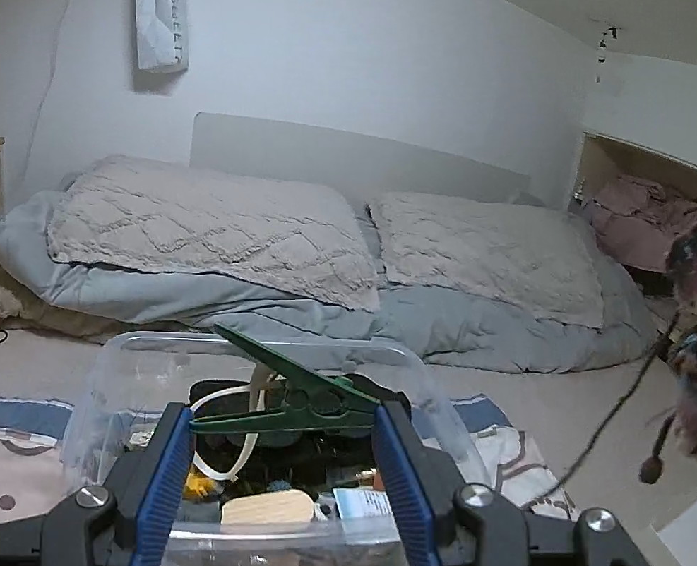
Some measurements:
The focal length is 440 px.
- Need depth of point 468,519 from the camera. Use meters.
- Around 0.074m.
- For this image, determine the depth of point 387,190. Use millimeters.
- Around 1321mm.
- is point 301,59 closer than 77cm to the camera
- No.
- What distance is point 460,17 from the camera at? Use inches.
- Around 45.6in.
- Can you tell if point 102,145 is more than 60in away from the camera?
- No.
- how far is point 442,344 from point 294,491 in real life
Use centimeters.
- Around 62.1cm.
